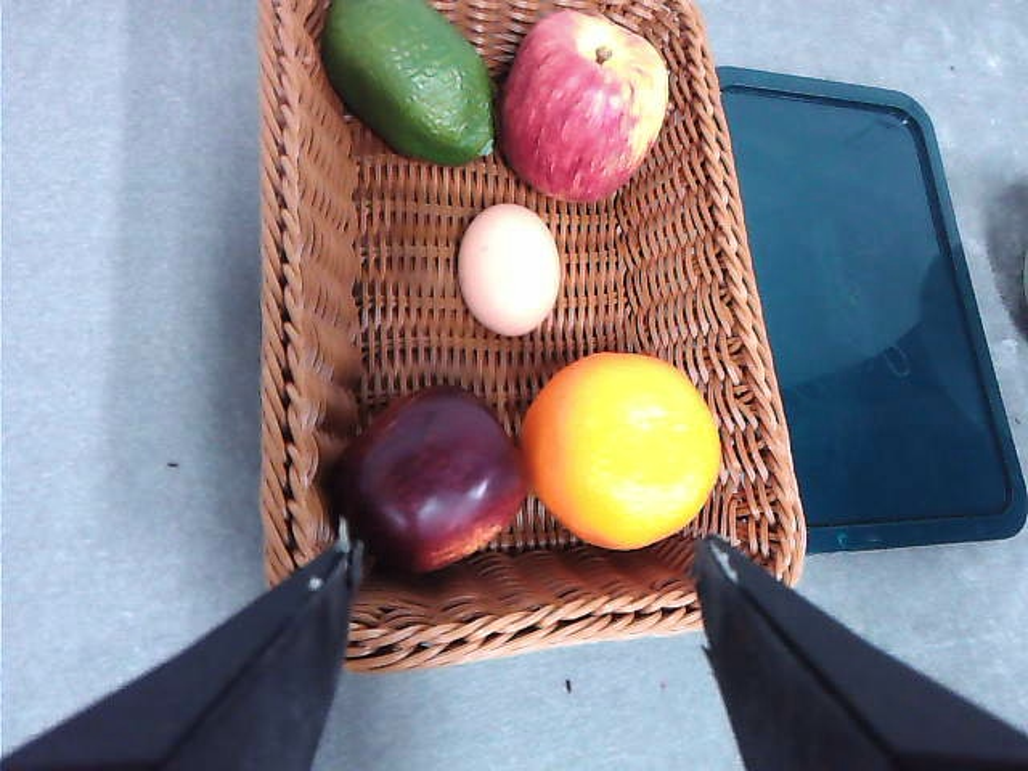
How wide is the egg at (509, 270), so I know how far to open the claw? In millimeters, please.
My estimate is 43 mm.
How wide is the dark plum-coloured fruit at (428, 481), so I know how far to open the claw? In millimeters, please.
My estimate is 62 mm.
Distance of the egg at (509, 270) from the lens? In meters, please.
Estimated at 0.299 m.
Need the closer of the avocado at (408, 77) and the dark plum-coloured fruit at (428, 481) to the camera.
The dark plum-coloured fruit is closer.
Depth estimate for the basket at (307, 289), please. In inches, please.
It's roughly 10.2 in from the lens.
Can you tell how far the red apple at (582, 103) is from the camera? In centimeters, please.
Its depth is about 29.5 cm.
